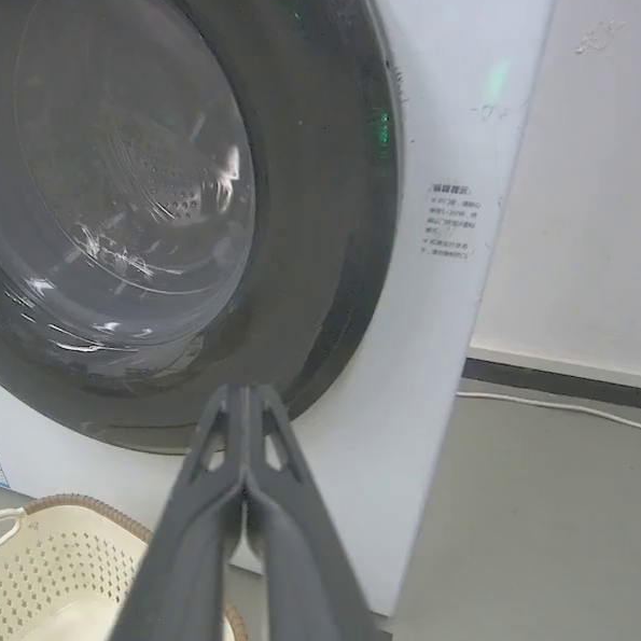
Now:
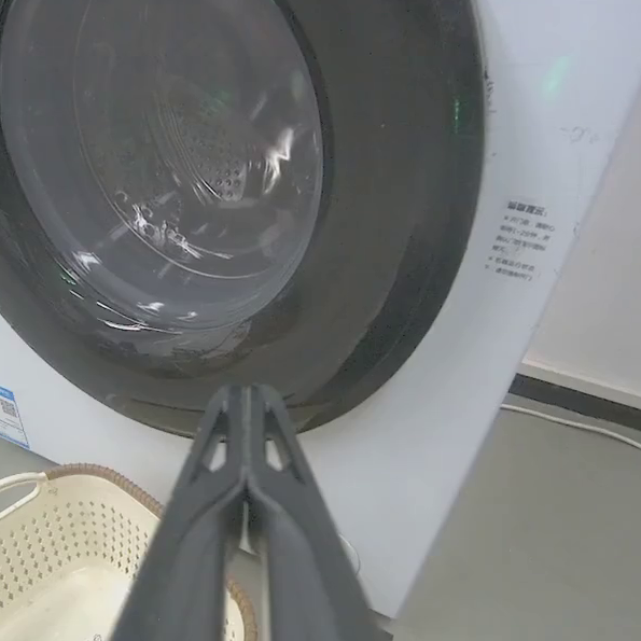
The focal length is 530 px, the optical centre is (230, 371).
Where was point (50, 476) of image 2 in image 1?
[28, 511]
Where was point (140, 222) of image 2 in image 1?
[94, 246]
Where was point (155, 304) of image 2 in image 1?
[111, 324]
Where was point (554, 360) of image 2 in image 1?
[525, 345]
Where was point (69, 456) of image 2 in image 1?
[48, 490]
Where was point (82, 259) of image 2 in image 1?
[35, 285]
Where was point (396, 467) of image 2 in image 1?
[369, 459]
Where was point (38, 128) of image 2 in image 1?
out of view
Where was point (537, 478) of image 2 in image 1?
[519, 462]
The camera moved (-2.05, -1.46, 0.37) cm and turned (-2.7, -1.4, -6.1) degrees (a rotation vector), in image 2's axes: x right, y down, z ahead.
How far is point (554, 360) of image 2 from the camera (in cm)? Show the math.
Match in image 1: (525, 345)
Lens distortion: small
Without the rotation = (525, 345) rotated by (2.7, 1.4, 6.1) degrees = (545, 352)
Shift in x = 545 - 554 = -9 px, too small to triangulate
Estimated depth ≈ 89.8 cm
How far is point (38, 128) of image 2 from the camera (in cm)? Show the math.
Match in image 1: out of view, so can't triangulate
Estimated depth ≈ 47.9 cm
